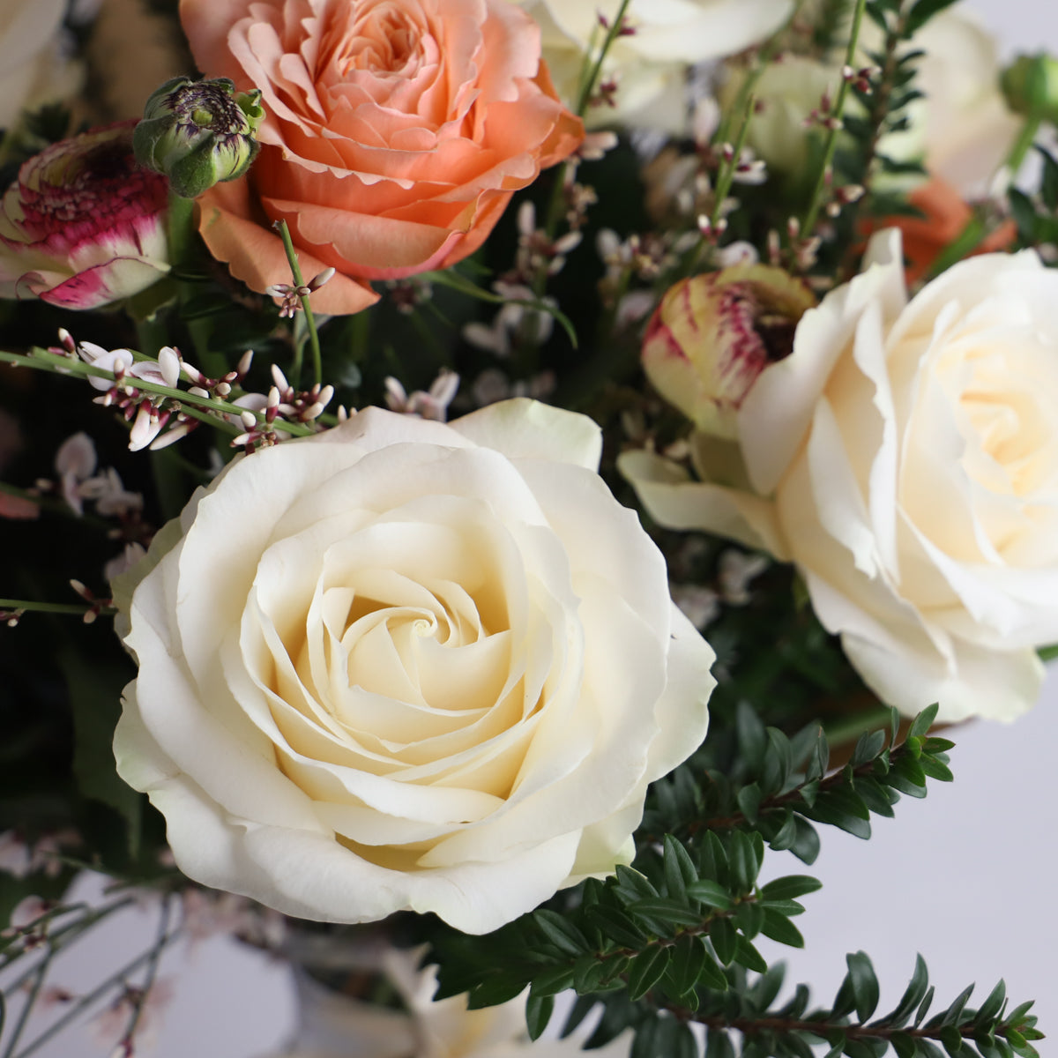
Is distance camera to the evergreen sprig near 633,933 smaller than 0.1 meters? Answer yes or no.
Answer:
No.
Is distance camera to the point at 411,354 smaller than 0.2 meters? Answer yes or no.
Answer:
No.
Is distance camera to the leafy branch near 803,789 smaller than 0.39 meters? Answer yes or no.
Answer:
Yes.
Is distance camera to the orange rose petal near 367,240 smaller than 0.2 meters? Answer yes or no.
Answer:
No.
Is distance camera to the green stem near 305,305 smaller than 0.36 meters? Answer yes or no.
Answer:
Yes.
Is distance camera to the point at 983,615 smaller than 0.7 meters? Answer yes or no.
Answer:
Yes.
